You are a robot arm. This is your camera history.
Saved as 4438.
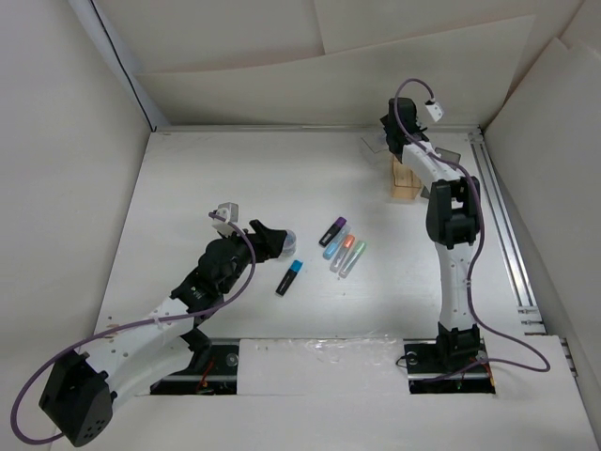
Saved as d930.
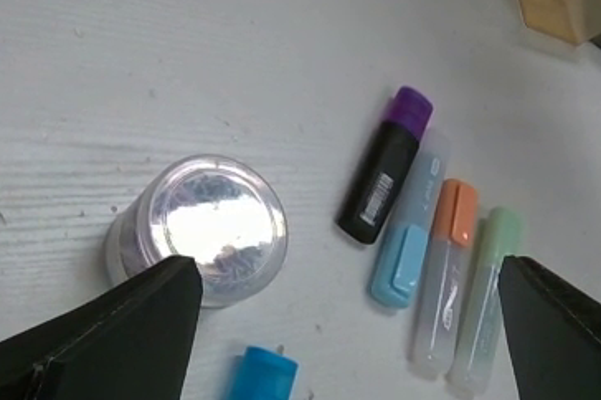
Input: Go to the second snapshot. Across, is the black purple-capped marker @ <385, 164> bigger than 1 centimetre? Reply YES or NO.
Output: YES
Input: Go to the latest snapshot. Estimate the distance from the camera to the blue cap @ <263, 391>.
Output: Roughly 27.4 centimetres from the viewpoint.
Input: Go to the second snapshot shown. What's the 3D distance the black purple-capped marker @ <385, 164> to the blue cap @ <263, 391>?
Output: Somewhere around 14.5 centimetres.
